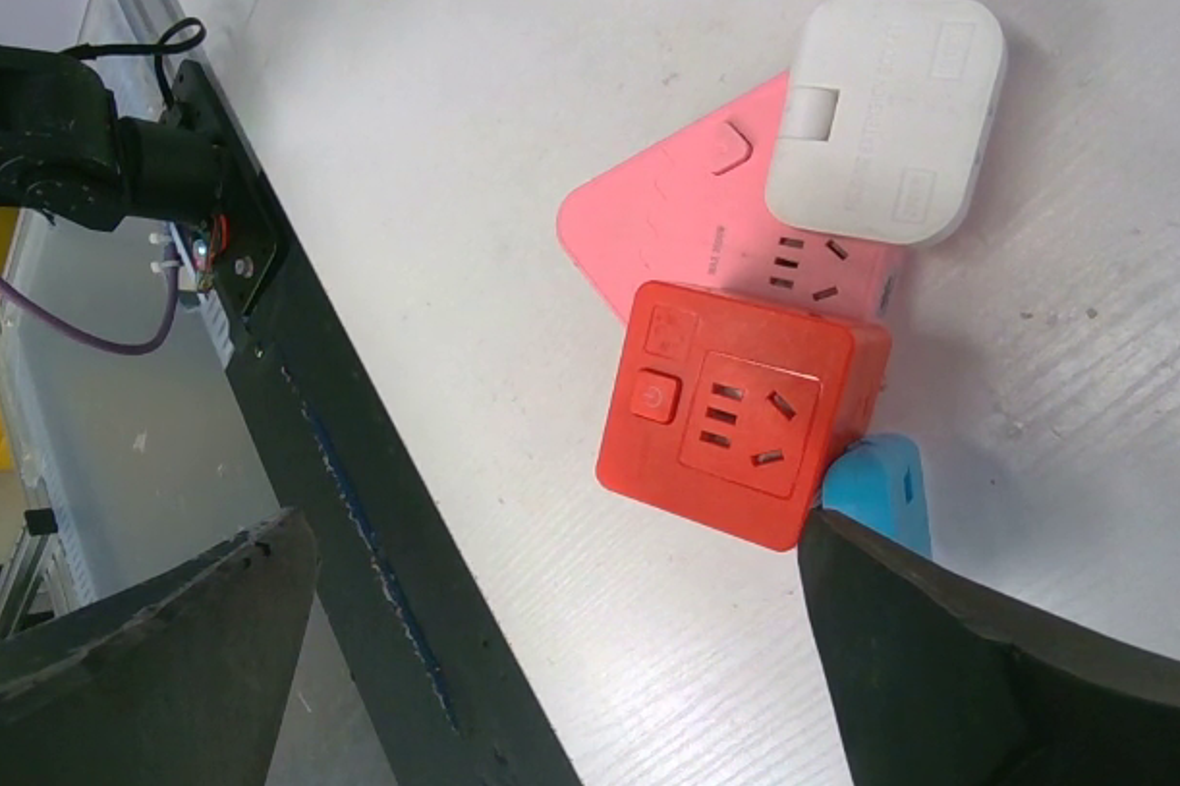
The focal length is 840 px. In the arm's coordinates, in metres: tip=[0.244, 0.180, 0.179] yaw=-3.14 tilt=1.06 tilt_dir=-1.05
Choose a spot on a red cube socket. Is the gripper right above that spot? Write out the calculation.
Red cube socket: at (750, 379)
Spot straight below the gripper: (771, 492)
Gap right in the image: about -0.005 m
Gap up in the image: about 0.028 m
Image right, in the arm's axes = (cos(yaw), sin(yaw)) = (cos(-3.14), sin(-3.14)) = (-1.000, -0.002)
Image up, in the arm's axes = (-sin(yaw), cos(yaw)) = (0.002, -1.000)
Move = gap right * image right + gap up * image up = -0.005 * (-1.000, -0.002) + 0.028 * (0.002, -1.000) = (0.005, -0.028) m
Target = tip + move = (0.244, 0.180) + (0.005, -0.028) = (0.249, 0.152) m
Length of the move = sqrt(0.005^2 + (-0.028)^2) = 0.028 m
Lined up (within 0.02 m)? 0.028 >= 0.02, so no
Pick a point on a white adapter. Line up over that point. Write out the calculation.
White adapter: at (899, 66)
Spot straight below the gripper: (771, 492)
Gap right in the image: about 0.017 m
Gap up in the image: about 0.113 m
Image right, in the arm's axes = (cos(yaw), sin(yaw)) = (cos(-3.14), sin(-3.14)) = (-1.000, -0.002)
Image up, in the arm's axes = (-sin(yaw), cos(yaw)) = (0.002, -1.000)
Move = gap right * image right + gap up * image up = 0.017 * (-1.000, -0.002) + 0.113 * (0.002, -1.000) = (-0.017, -0.113) m
Target = tip + move = (0.244, 0.180) + (-0.017, -0.113) = (0.227, 0.067) m
Length of the move = sqrt((-0.017)^2 + (-0.113)^2) = 0.114 m
Lined up before the move (within 0.02 m)? 0.114 >= 0.02, so no
